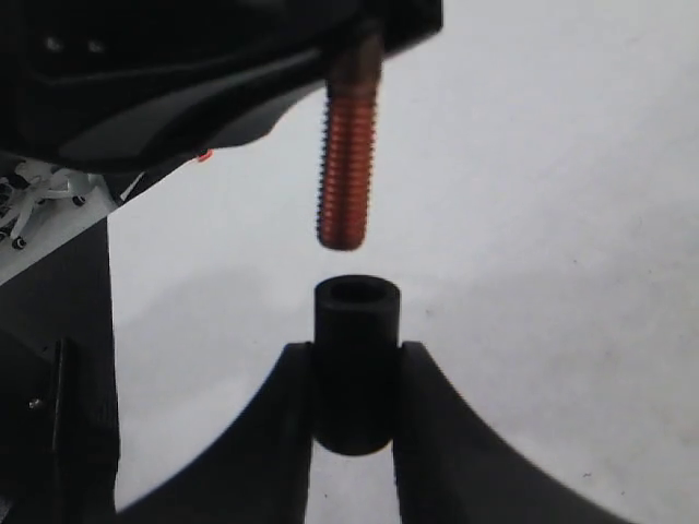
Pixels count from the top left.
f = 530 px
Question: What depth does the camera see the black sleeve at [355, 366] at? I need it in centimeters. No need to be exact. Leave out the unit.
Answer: 10

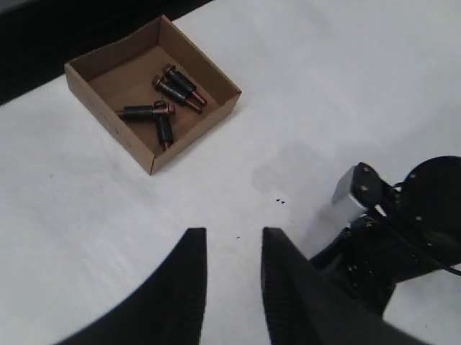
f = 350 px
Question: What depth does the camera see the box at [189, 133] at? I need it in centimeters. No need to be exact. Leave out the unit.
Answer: 41

